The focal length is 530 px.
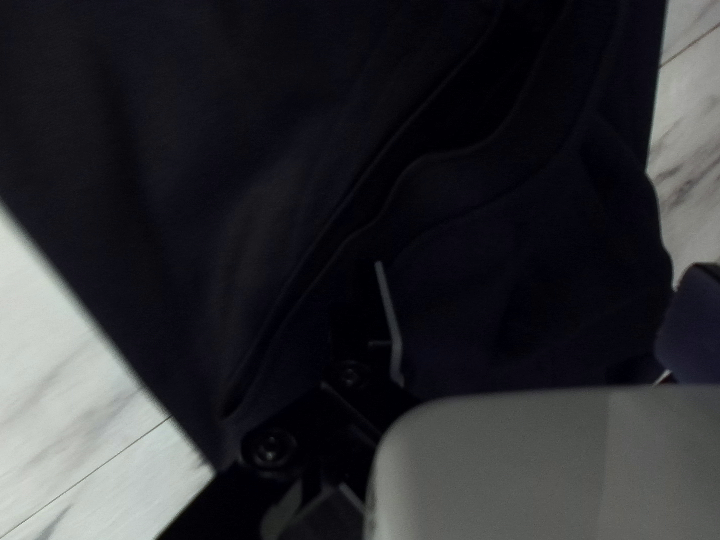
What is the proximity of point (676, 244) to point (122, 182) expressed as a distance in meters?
0.302

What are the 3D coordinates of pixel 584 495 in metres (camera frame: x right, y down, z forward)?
(0.027, 0.027, 0.066)

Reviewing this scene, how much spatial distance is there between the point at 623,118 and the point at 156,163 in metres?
0.175

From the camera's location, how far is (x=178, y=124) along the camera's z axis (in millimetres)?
128

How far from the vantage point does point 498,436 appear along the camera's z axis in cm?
7.3

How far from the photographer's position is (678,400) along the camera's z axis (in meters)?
0.081

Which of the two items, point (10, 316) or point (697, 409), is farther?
point (10, 316)

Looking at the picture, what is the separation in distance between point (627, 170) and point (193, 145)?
0.562 feet

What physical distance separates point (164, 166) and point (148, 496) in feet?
0.433

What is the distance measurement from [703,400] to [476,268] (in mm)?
112

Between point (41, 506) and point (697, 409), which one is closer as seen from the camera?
point (697, 409)

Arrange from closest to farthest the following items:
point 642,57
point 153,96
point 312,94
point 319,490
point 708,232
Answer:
point 319,490, point 153,96, point 312,94, point 642,57, point 708,232

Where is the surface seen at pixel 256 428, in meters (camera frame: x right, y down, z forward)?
(-0.019, 0.029, 0.097)

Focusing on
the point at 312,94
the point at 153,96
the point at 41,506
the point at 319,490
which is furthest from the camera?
the point at 41,506

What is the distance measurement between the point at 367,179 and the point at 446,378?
8.5 centimetres

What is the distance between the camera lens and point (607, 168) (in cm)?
21.4

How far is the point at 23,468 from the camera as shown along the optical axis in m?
0.158

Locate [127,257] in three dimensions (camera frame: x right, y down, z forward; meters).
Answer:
(-0.063, -0.003, 0.139)

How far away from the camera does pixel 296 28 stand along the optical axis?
0.133 m

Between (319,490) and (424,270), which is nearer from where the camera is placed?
(319,490)

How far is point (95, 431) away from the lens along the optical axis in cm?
16.6

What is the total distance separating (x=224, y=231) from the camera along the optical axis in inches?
5.87

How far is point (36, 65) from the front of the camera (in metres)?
0.107
